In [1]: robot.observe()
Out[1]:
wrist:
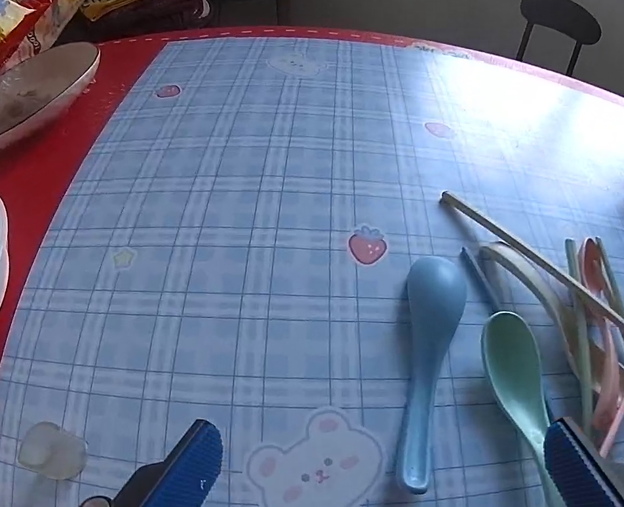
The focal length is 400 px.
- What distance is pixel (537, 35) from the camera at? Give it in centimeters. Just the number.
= 100.9
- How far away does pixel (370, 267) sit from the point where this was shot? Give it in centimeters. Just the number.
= 25.0
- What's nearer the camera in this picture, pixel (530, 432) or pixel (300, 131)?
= pixel (530, 432)
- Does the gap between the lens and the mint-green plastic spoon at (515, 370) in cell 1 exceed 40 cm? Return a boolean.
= False
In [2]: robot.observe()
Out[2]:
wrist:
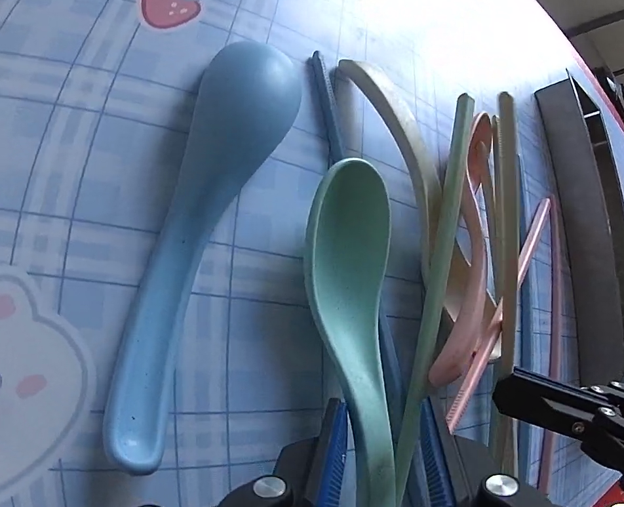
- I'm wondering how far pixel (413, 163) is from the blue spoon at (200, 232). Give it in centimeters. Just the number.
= 8.7
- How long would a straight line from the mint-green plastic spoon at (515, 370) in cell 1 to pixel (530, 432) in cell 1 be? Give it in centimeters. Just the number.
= 3.6
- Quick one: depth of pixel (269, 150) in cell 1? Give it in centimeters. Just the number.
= 31.6
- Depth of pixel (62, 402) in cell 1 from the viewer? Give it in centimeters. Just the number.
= 19.0
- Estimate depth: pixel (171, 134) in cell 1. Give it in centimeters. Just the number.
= 32.8
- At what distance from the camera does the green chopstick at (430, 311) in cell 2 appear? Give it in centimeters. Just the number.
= 14.3
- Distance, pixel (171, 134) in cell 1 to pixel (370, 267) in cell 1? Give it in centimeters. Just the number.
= 21.1
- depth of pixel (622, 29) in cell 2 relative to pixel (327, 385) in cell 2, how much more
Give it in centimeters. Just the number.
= 91.2
